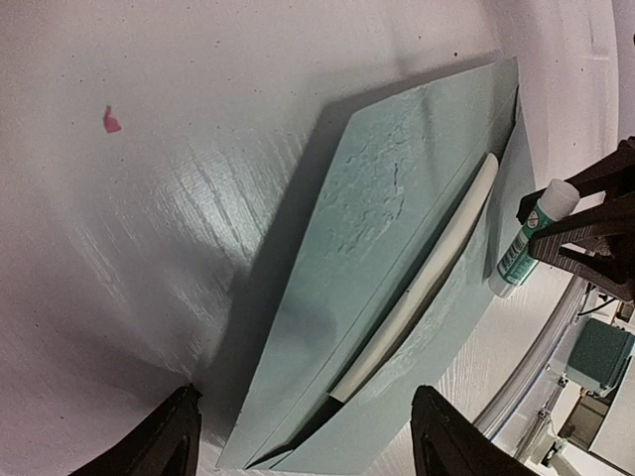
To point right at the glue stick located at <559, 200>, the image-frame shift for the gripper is up.
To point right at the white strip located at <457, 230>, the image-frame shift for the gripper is up.
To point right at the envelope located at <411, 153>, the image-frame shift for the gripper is up.
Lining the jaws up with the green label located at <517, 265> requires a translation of 4.3 inches to the right and 0.2 inches up.
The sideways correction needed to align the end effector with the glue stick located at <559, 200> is 4.7 inches to the right.
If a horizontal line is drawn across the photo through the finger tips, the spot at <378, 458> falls below it.
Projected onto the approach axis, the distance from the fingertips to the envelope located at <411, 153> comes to 2.2 inches.
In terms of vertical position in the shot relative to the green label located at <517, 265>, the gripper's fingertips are further down.
